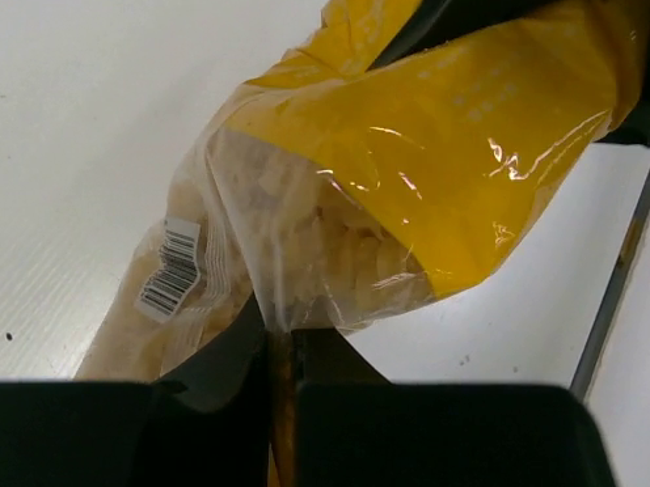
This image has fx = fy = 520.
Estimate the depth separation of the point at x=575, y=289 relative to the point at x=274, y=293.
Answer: 273mm
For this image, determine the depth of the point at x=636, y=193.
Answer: 423mm
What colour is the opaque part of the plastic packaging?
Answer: It is yellow.
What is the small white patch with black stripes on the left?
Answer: A barcode label
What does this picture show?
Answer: A gripper with dark fingers is pinching a partly see-through plastic bag of pale food pieces above a white surface.
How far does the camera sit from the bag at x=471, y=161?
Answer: 104mm
